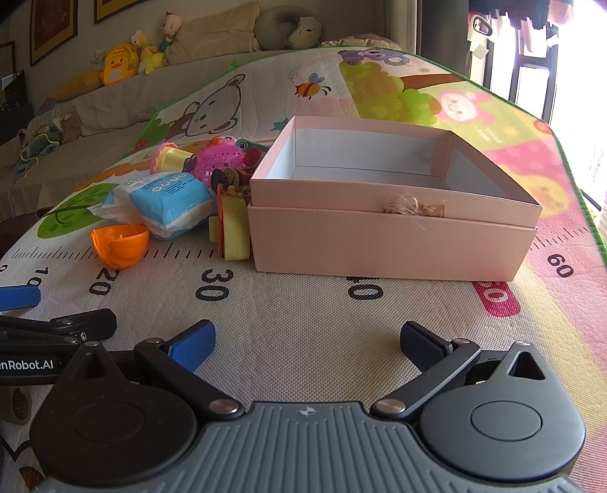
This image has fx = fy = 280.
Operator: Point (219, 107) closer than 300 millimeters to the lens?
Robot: no
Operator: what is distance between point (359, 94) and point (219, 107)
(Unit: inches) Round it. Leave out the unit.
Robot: 15
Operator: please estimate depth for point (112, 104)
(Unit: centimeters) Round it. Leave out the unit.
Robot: 112
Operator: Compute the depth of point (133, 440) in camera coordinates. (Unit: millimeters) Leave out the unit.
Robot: 39
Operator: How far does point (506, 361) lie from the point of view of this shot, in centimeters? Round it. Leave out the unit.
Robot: 7
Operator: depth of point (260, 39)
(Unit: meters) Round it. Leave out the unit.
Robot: 1.00
